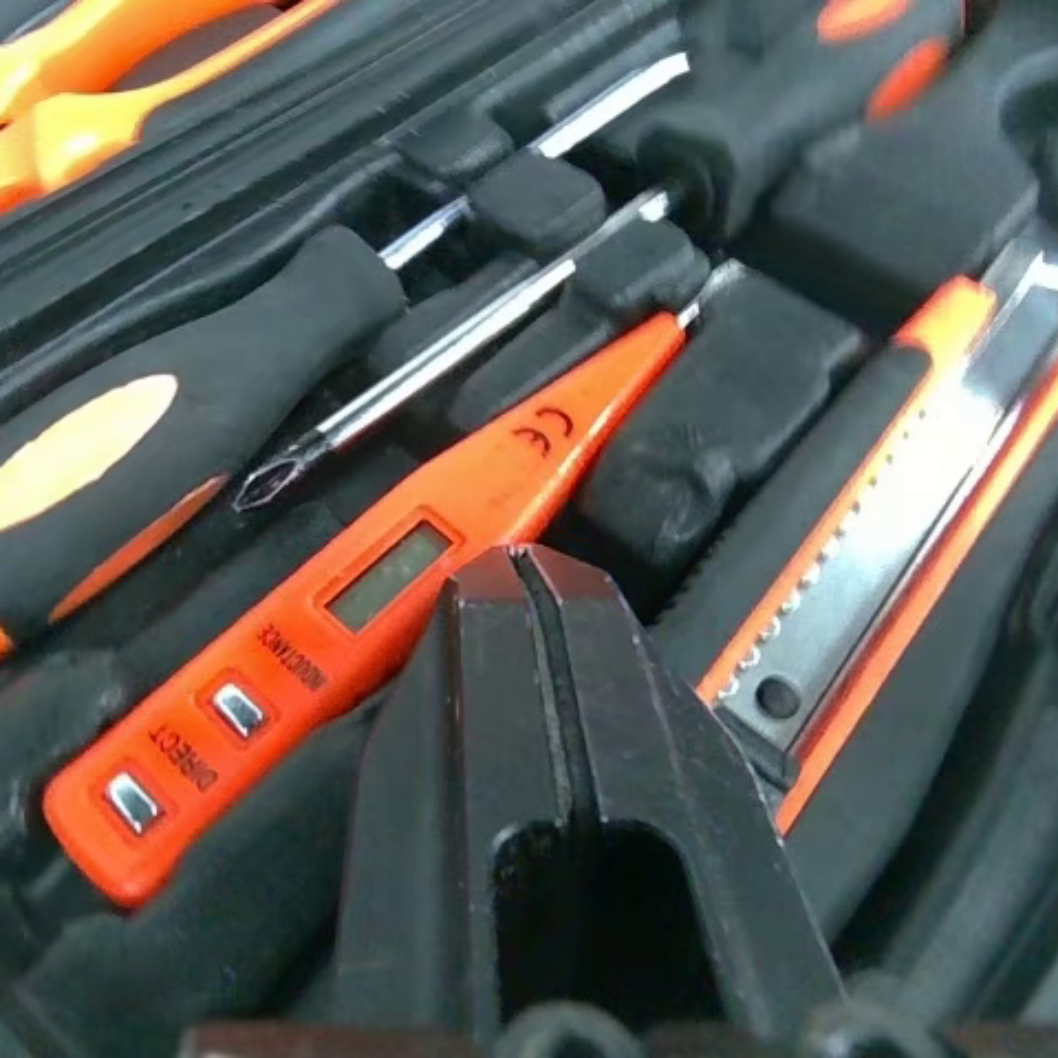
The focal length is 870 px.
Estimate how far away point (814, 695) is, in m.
0.095
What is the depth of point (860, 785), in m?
0.091
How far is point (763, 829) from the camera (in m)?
0.060
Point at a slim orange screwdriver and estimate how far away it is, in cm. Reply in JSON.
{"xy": [384, 591], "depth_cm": 10.0}
